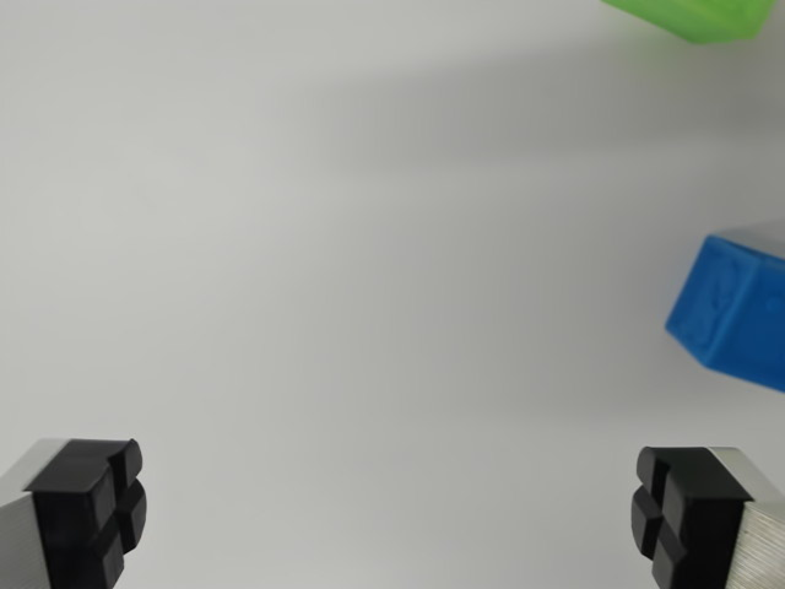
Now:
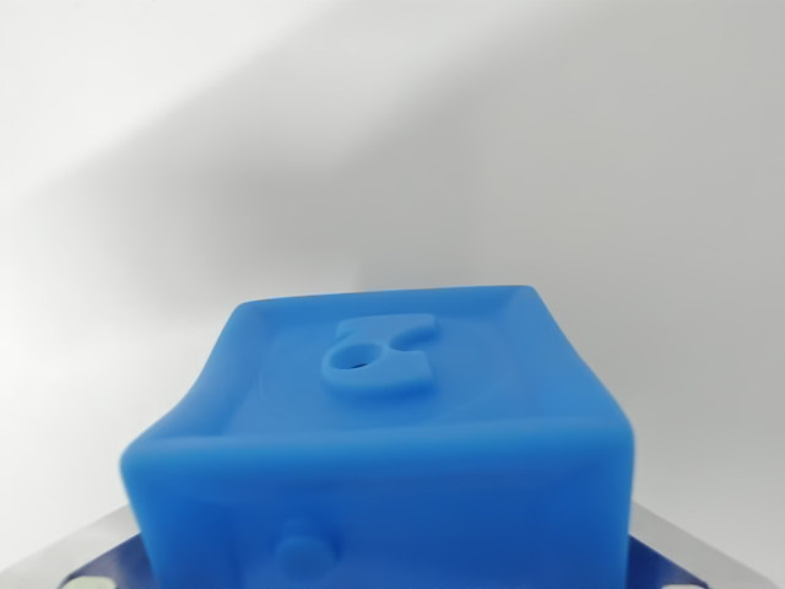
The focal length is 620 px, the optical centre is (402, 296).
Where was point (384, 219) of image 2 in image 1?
[762, 231]
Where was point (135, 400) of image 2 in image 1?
[619, 266]
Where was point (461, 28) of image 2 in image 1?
out of view
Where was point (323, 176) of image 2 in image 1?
[749, 205]
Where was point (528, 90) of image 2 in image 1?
out of view
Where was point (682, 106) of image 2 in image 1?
out of view
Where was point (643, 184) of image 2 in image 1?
out of view
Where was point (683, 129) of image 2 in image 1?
out of view
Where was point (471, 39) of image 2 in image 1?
out of view
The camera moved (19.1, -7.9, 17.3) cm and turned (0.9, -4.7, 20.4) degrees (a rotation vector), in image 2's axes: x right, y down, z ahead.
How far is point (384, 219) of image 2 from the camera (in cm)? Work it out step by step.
Match in image 1: (762, 231)
Lens distortion: small
With the camera's turn undone = (762, 231) rotated by (-0.9, 4.7, -20.4) degrees = (784, 101)
Parallax in x = 784 - 384 = 400 px
Pixels from centre = 784 - 402 = 382 px
Depth = (focal length * move right - pixels from centre * move ahead) / parallax = (620 * 19.1 - 382 * 17.3) / 400 = (11842 - 6608.6) / 400 = 5233.4 / 400 = 13.1 cm
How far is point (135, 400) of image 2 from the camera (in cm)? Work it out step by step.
Match in image 1: (619, 266)
Lens distortion: small
With the camera's turn undone = (619, 266) rotated by (-0.9, 4.7, -20.4) degrees = (653, 190)
Parallax in x = 653 - 135 = 518 px
Pixels from centre = 653 - 402 = 251 px
Depth = (focal length * move right - pixels from centre * move ahead) / parallax = (620 * 19.1 - 251 * 17.3) / 518 = (11842 - 4342.3) / 518 = 7499.7 / 518 = 14.5 cm
